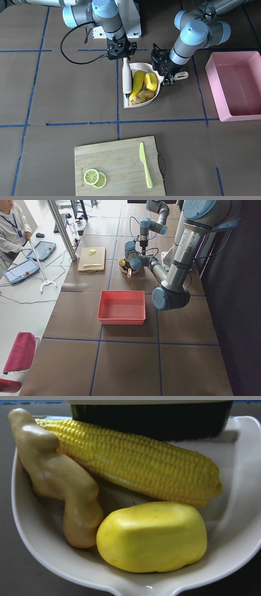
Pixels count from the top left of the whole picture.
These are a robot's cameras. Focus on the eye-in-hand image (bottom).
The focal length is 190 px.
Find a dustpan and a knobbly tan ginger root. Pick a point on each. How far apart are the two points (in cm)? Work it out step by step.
Dustpan: pixel (240, 523), depth: about 17.5 cm
Knobbly tan ginger root: pixel (57, 482), depth: about 15.6 cm
Offset in the image plane: about 16.6 cm
Depth offset = 17.5 - 15.6 = 1.9 cm
Straight-line distance = sqrt(offset in the image plane^2 + depth offset^2) = sqrt(16.6^2 + 1.9^2) = 16.7 cm
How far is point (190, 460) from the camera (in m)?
0.157
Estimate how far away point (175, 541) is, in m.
0.141
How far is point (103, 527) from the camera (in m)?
0.154
